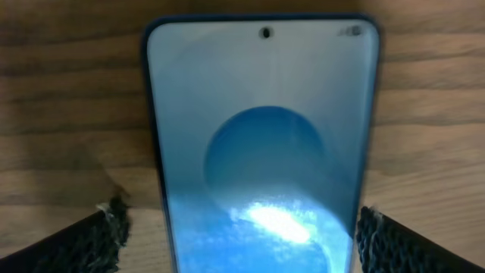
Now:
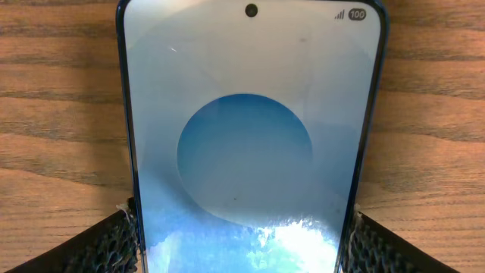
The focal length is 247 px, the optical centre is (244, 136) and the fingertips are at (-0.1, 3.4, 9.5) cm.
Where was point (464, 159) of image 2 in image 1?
[446, 141]
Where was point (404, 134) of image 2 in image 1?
[397, 125]
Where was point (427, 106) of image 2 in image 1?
[414, 100]
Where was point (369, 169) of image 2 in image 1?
[370, 159]
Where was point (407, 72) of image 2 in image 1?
[395, 73]
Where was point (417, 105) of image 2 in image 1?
[405, 100]
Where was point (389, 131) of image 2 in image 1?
[385, 124]
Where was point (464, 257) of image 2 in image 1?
[450, 223]
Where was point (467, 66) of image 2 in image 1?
[440, 63]
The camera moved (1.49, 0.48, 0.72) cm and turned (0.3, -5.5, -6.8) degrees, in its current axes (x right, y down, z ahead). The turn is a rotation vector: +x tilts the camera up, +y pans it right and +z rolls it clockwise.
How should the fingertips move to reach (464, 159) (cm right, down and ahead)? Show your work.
Same point in image 1: (446, 141)
Lens distortion: small
Corrected for the turn = (446, 141) rotated by (-0.3, 5.5, 6.8) degrees = (487, 170)
Disparity in x = 487 − 464 = 23 px
Pixels from centre = 487 − 244 = 243 px
Depth = (focal length × move right − pixels from centre × move ahead) ÷ disparity = (247 × 1.49 − 243 × 0.72) ÷ 23 = (368.03 − 174.96) ÷ 23 = 193.07 ÷ 23 = 8.4 cm
Right of the camera = (x − centre x) × depth ÷ focal length = (464 − 244) × 8.4 ÷ 247 = 7.5 cm
Down from the camera = (y − centre y) × depth ÷ focal length = (159 − 136) × 8.4 ÷ 247 = 0.8 cm
Offset = (right, down, depth) − fingertips = (7.5, 0.8, 8.4) − (-0.1, 3.4, 9.5) = (7.6, -2.6, -1.1) cm
Would the fingertips close on that exact spot? no
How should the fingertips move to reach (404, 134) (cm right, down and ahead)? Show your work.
Same point in image 1: (397, 125)
Lens distortion: small
Corrected for the turn = (397, 125) rotated by (-0.3, 5.5, 6.8) degrees = (432, 146)
Disparity in x = 432 − 404 = 28 px
Pixels from centre = 432 − 244 = 188 px
Depth = (focal length × move right − pixels from centre × move ahead) ÷ disparity = (247 × 1.49 − 188 × 0.72) ÷ 28 = (368.03 − 135.36) ÷ 28 = 232.67 ÷ 28 = 8.3 cm
Right of the camera = (x − centre x) × depth ÷ focal length = (404 − 244) × 8.3 ÷ 247 = 5.4 cm
Down from the camera = (y − centre y) × depth ÷ focal length = (134 − 136) × 8.3 ÷ 247 = -0.1 cm
Offset = (right, down, depth) − fingertips = (5.4, -0.1, 8.3) − (-0.1, 3.4, 9.5) = (5.5, -3.5, -1.2) cm
Would the fingertips close on that exact spot? no
